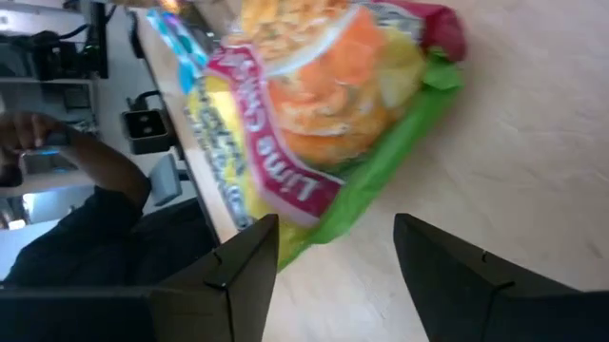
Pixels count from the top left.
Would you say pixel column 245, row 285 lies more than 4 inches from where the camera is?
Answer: No.
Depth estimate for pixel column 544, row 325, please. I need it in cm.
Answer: Roughly 5 centimetres.
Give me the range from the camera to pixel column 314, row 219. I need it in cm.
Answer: Roughly 11 centimetres.
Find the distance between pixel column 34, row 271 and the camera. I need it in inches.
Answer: Roughly 19 inches.
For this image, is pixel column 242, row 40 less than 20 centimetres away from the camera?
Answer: Yes.
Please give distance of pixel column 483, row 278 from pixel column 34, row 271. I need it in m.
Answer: Roughly 0.64 metres.
